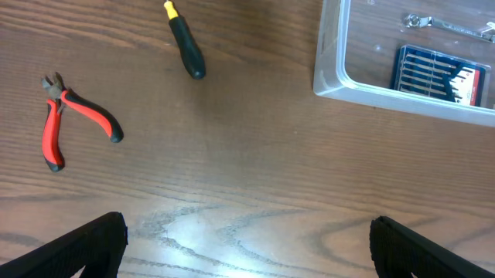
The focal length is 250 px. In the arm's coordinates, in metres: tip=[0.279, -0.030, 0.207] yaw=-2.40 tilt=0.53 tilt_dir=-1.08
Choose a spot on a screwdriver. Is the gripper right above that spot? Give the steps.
Screwdriver: pixel (191, 55)
Spot straight below the gripper: (223, 177)
Gap right in the picture ~ -0.040 m
Gap up in the picture ~ 0.145 m
Picture right, in the arm's axes = (cos(yaw), sin(yaw)) = (cos(-2.40), sin(-2.40)) = (-0.737, -0.675)
Picture up, in the arm's axes = (-sin(yaw), cos(yaw)) = (0.675, -0.737)
Move = gap right * picture right + gap up * picture up = -0.040 * (-0.737, -0.675) + 0.145 * (0.675, -0.737) = (0.127, -0.080) m
Target = tip + move = (0.279, -0.030) + (0.127, -0.080) = (0.406, -0.110) m
Length of the move = sqrt(0.127**2 + (-0.080)**2) = 0.150 m
Lined up (within 0.02 m)? 0.150 >= 0.02, so no
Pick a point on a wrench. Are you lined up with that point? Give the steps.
Wrench: pixel (414, 22)
Spot straight below the gripper: (223, 177)
Gap right in the picture ~ 0.265 m
Gap up in the picture ~ 0.215 m
Picture right, in the arm's axes = (cos(yaw), sin(yaw)) = (cos(-2.40), sin(-2.40)) = (-0.737, -0.675)
Picture up, in the arm's axes = (-sin(yaw), cos(yaw)) = (0.675, -0.737)
Move = gap right * picture right + gap up * picture up = 0.265 * (-0.737, -0.675) + 0.215 * (0.675, -0.737) = (-0.050, -0.337) m
Target = tip + move = (0.279, -0.030) + (-0.050, -0.337) = (0.229, -0.367) m
Length of the move = sqrt((-0.050)**2 + (-0.337)**2) = 0.341 m
Lined up (within 0.02 m)? 0.341 >= 0.02, so no
